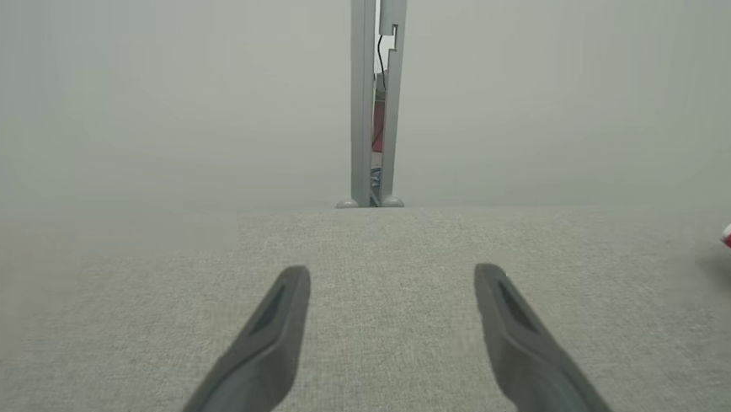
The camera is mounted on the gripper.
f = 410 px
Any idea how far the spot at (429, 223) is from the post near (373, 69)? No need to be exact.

33 centimeters

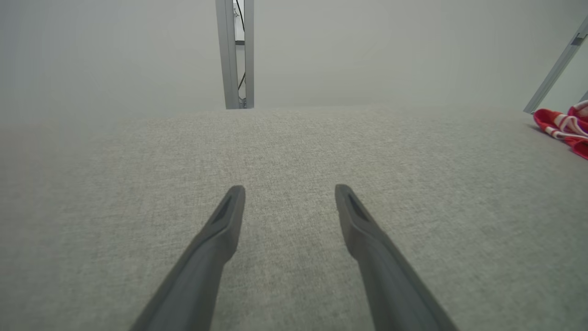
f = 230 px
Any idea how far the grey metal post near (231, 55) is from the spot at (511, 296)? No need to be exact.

55 centimeters

